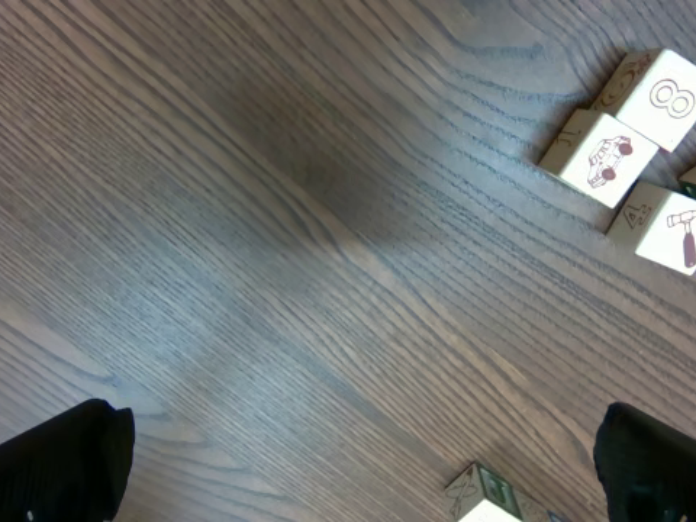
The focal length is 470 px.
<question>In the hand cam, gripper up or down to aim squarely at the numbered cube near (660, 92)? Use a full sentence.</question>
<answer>Per the wrist feed, pointing the jaws at the numbered cube near (660, 92) needs a move up.</answer>
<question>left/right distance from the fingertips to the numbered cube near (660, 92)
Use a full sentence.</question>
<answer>Measured sideways from the fingers, the position of the numbered cube near (660, 92) is 125 millimetres to the right.</answer>
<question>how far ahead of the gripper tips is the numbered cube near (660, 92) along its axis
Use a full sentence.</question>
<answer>The forward offset of the numbered cube near (660, 92) from the gripper's fingertips along the tool axis is 126 millimetres.</answer>
